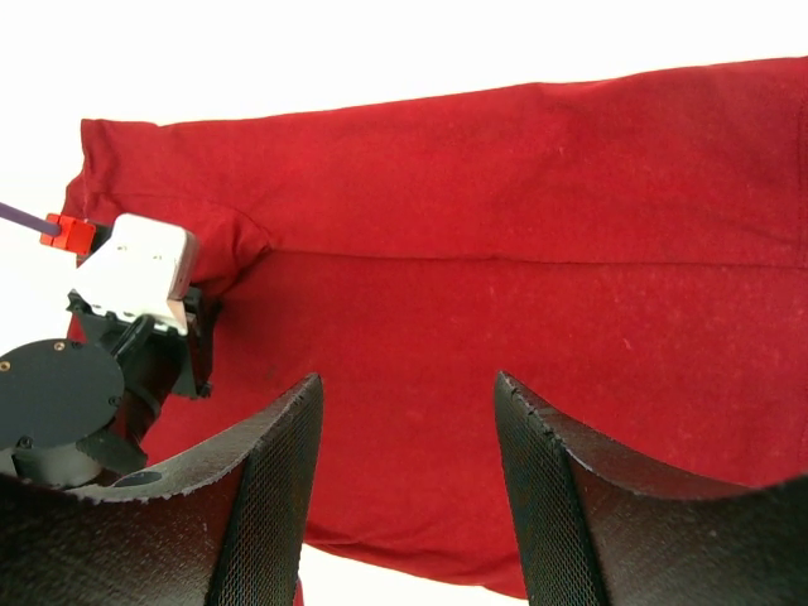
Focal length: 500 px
**Question:** How far to the left or right of where the gripper is pointing is the dark red t-shirt @ <505, 227>? Use a full sentence.
**Answer:** The side-to-side move that centers the gripper on the dark red t-shirt @ <505, 227> is 64mm right.

**Question:** Measured only along the gripper's pointing direction, how far away from the fingertips is the dark red t-shirt @ <505, 227>? Use a full sentence.
**Answer:** Along the gripper's pointing direction, the dark red t-shirt @ <505, 227> lies ahead of the fingertips by 182mm.

